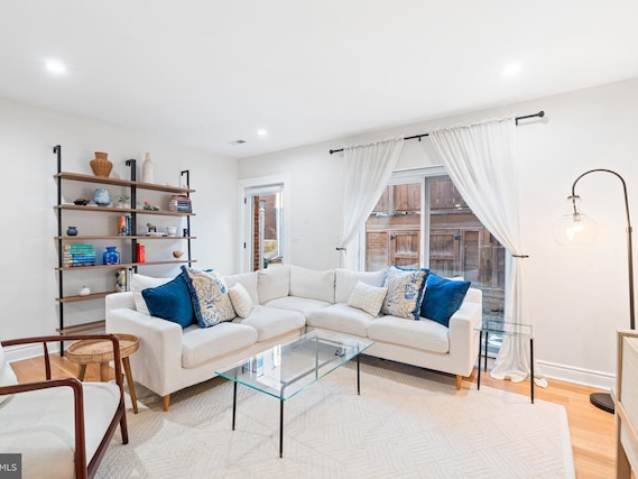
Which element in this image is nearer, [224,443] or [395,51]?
[224,443]

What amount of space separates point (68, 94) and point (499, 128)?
405 centimetres

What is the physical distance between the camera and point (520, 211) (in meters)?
3.29

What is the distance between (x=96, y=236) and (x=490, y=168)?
417cm

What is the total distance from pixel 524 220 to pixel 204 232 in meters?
4.02

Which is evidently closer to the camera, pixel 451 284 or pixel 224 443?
pixel 224 443

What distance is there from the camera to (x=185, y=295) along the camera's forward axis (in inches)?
108

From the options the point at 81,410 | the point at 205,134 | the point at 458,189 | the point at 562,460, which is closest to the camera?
the point at 81,410

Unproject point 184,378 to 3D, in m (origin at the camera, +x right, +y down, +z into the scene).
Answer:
(-0.96, 0.99, 2.37)

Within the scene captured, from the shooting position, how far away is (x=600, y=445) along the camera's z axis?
7.01 feet

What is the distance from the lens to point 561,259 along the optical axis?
3.13m

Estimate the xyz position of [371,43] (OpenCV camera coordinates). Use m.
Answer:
(0.35, -1.31, 2.29)

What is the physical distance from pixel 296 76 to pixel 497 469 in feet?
9.65

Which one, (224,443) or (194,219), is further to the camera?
(194,219)

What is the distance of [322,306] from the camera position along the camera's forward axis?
3654 mm

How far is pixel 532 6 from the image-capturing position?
195 cm

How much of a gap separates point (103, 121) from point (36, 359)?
8.64ft

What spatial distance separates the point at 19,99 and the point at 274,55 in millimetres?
2657

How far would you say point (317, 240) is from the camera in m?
4.63

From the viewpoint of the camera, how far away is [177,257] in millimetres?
4573

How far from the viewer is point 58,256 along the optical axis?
3429mm

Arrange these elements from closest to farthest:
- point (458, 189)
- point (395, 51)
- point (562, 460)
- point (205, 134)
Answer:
1. point (562, 460)
2. point (395, 51)
3. point (458, 189)
4. point (205, 134)

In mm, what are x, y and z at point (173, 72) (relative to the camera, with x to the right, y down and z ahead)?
(-1160, -1326, 2631)
